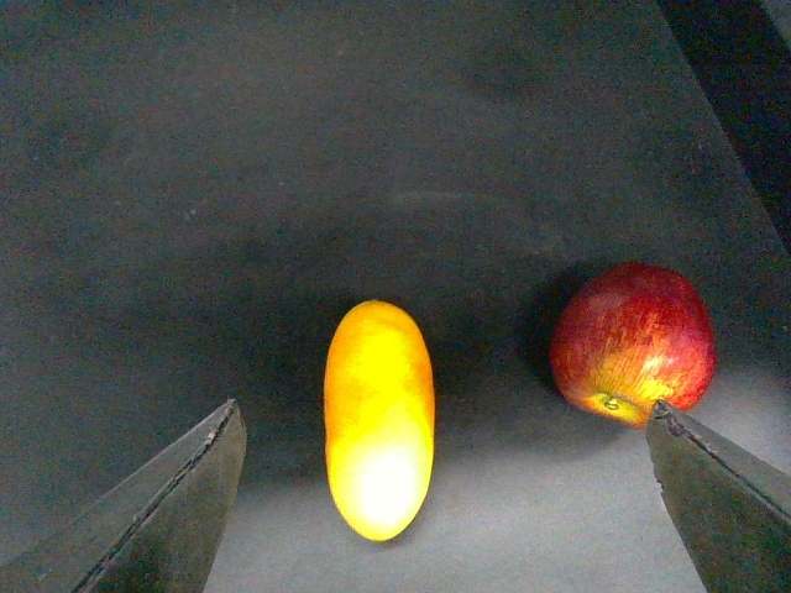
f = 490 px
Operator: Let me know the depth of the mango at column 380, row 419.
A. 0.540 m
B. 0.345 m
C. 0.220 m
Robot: C.
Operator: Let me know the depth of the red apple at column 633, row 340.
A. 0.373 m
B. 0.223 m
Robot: B.
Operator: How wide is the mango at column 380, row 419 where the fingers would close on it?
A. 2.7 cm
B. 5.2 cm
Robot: B.
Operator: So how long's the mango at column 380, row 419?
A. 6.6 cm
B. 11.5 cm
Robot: B.
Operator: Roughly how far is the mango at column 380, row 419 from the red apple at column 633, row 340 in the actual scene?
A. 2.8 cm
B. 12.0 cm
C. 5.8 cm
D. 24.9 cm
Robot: B.
